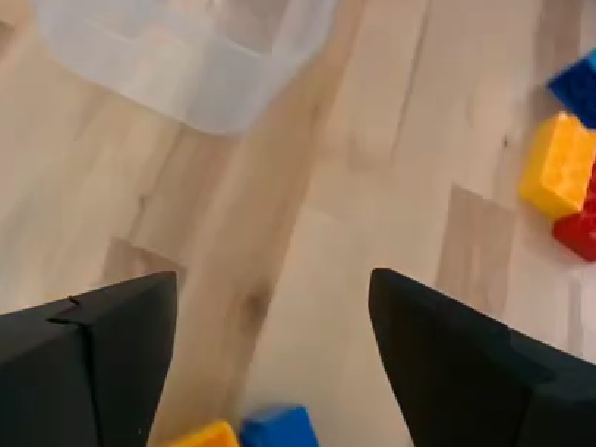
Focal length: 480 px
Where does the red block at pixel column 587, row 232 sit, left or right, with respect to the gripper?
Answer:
right
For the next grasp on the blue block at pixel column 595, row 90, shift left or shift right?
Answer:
right
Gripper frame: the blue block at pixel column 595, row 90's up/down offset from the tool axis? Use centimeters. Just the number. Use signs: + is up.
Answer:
+2.2
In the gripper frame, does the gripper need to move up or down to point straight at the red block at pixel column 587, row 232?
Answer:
down
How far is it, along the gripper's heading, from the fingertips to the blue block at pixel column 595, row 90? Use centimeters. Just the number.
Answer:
24.0
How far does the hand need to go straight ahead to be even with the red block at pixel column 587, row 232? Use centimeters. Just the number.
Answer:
17.0
